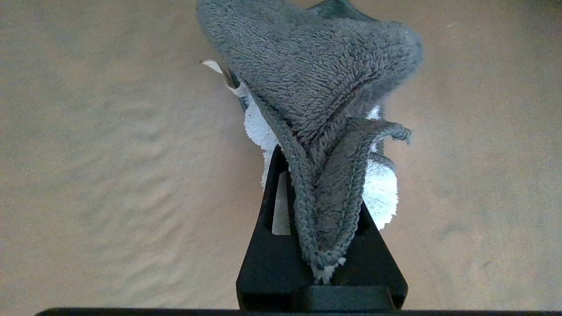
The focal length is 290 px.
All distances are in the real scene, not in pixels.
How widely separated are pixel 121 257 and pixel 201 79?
0.428 feet

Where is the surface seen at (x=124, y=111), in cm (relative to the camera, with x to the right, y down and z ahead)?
(-10.1, -3.3, 18.3)

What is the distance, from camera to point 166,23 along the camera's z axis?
18.2 cm

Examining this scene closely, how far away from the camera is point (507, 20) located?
205 millimetres

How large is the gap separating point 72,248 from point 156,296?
6.4 centimetres

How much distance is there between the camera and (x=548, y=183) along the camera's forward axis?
0.215 m

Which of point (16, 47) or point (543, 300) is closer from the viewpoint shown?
point (16, 47)

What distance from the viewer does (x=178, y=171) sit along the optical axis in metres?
0.190

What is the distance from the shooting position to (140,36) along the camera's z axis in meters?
0.181

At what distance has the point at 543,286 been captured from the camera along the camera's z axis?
219mm

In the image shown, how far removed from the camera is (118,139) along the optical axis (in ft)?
0.604

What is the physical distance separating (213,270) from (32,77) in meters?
0.167

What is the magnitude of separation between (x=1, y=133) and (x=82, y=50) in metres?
0.071

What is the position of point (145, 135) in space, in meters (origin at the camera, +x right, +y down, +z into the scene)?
(-0.089, -0.017, 0.186)

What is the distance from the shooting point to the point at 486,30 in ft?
0.671

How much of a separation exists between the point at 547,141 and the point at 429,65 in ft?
0.363

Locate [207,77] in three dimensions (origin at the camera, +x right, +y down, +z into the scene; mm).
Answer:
(-49, -56, 189)

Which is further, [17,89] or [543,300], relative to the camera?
[543,300]

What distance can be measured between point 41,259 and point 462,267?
11.56 inches

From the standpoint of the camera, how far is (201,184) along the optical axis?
0.633 ft
